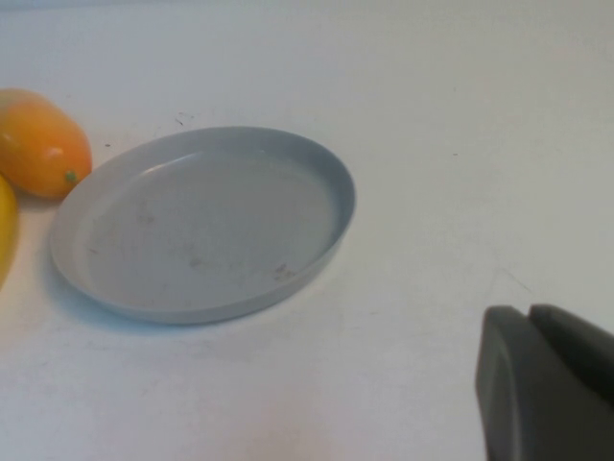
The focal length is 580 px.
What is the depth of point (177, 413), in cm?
28.5
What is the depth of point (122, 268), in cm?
36.5
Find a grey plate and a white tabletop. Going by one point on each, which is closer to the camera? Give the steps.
Grey plate: at (331, 192), depth: about 40.0 cm
White tabletop: at (432, 78), depth: about 52.5 cm
Compare the depths: 40.0 < 52.5
Answer: grey plate
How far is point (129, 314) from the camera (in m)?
0.326
